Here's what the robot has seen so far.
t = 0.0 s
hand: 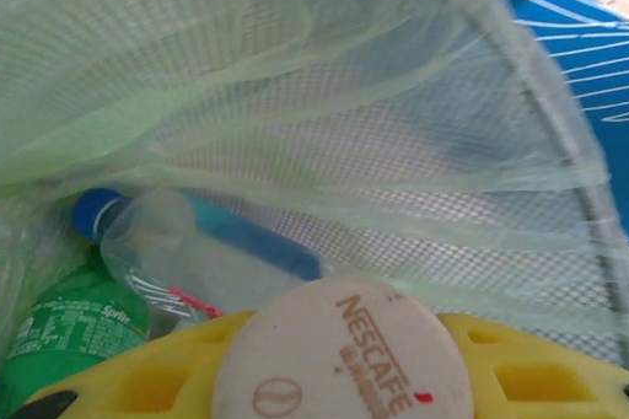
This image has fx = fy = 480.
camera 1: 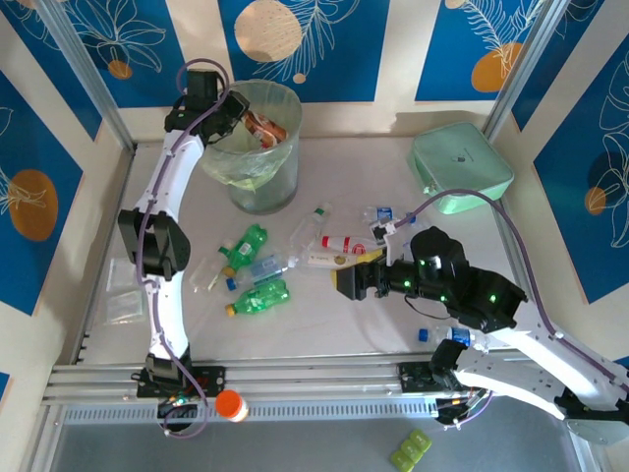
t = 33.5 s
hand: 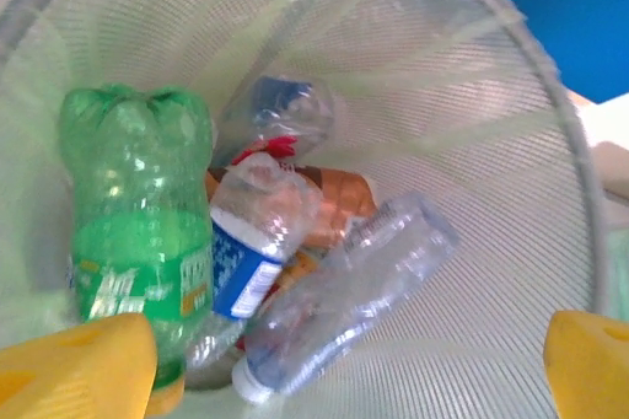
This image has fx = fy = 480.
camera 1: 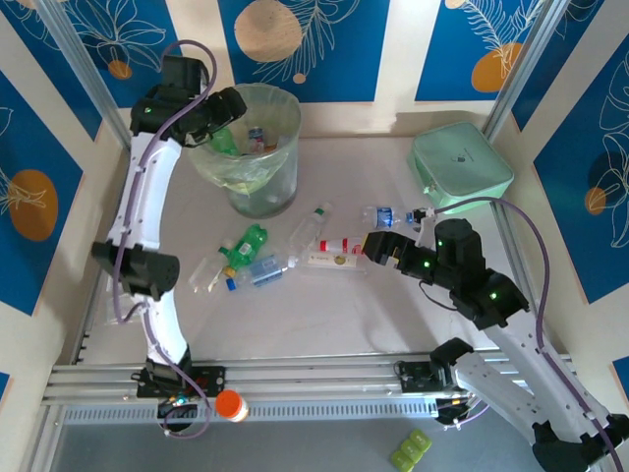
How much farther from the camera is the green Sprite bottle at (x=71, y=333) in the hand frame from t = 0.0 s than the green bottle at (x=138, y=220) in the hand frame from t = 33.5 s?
3.6 cm
